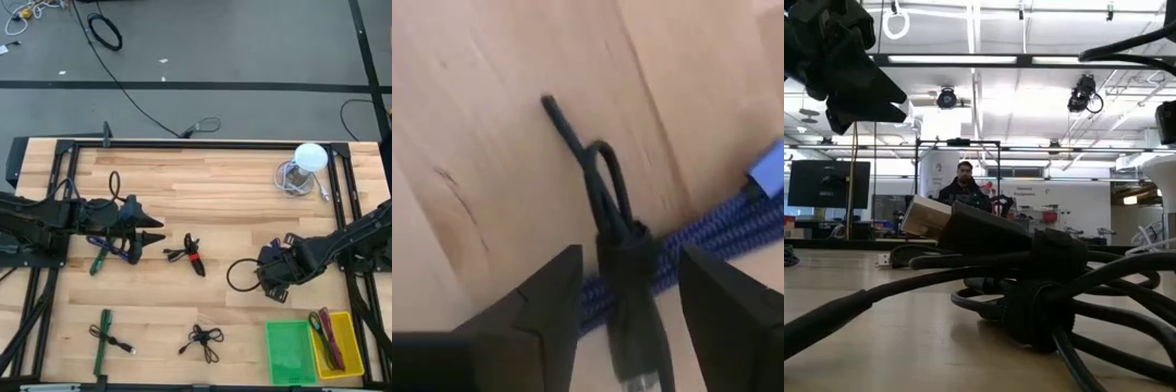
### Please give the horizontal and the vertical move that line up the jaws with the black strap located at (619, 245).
0.4 cm to the left, 0.0 cm up

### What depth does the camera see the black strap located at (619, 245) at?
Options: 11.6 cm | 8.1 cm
11.6 cm

